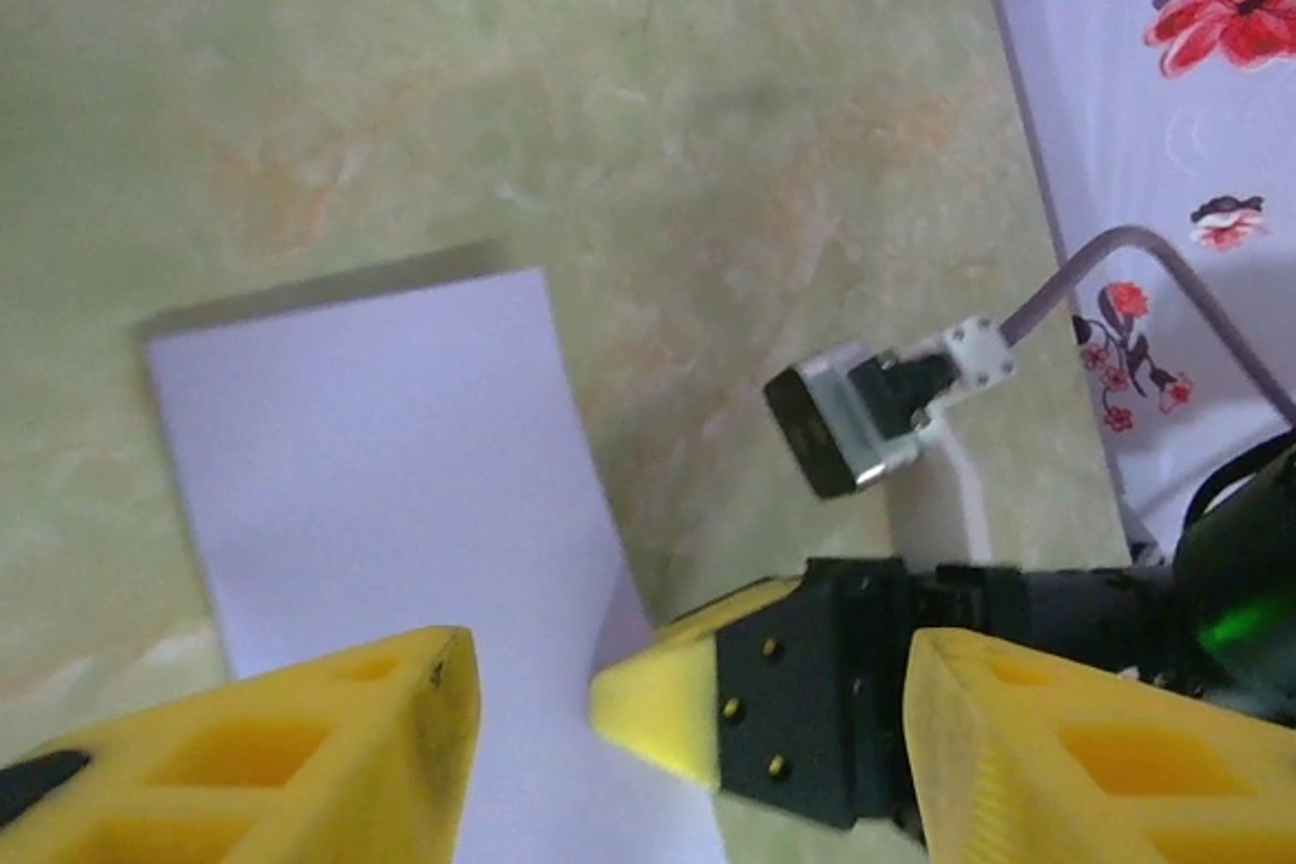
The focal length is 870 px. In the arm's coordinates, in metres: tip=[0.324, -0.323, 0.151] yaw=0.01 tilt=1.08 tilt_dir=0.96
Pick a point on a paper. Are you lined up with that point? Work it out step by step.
Paper: at (383, 465)
Going straight down, the gripper lands at: (225, 601)
Offset right in the picture ≈ 0.032 m
Offset up in the picture ≈ 0.033 m
Picture right, in the arm's axes = (cos(yaw), sin(yaw)) = (cos(0.01), sin(0.01)) = (1.000, 0.010)
Picture up, in the arm's axes = (-sin(yaw), cos(yaw)) = (-0.010, 1.000)
Move = offset right * picture right + offset up * picture up = 0.032 * (1.000, 0.010) + 0.033 * (-0.010, 1.000) = (0.032, 0.033) m
New position = tip + move = (0.324, -0.323) + (0.032, 0.033) = (0.356, -0.290) m
Distance to move = sqrt(0.032^2 + 0.033^2) = 0.046 m
Lined up (within 0.02 m)? 0.046 >= 0.02, so no
